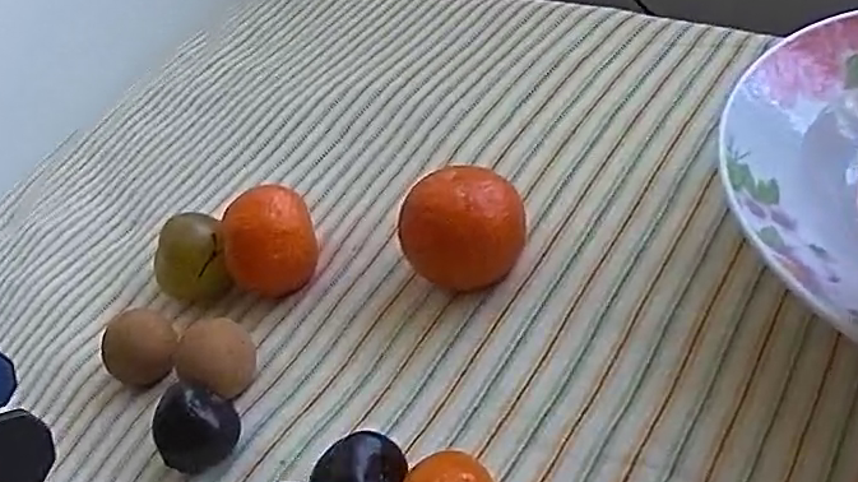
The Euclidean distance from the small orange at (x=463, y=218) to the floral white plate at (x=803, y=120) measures 4.4 inches.
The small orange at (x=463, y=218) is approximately 1.5 inches in width.
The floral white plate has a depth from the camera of 9.3 inches.
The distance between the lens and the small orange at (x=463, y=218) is 8.9 inches.
